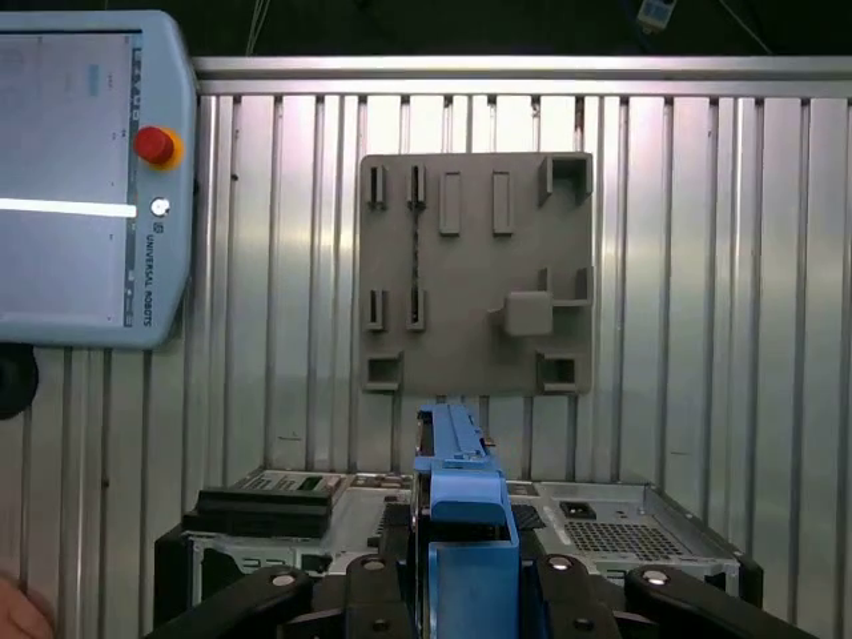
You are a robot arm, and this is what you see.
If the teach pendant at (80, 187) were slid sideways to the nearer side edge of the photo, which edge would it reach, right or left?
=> Left
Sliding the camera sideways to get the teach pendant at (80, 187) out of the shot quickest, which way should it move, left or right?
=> Right
